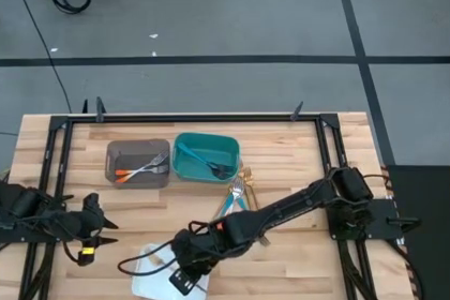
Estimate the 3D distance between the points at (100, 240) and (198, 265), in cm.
25.4
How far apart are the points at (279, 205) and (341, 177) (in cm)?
14.4
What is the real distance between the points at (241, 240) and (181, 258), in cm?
13.1
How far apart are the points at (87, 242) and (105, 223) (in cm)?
7.5
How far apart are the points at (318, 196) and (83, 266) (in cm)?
56.2
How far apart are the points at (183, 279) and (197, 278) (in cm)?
4.8
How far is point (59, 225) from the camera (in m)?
0.720
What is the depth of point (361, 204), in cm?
67.0
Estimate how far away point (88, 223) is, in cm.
79.2
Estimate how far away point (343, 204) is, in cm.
66.5
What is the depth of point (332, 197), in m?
0.648
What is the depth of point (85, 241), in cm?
83.6
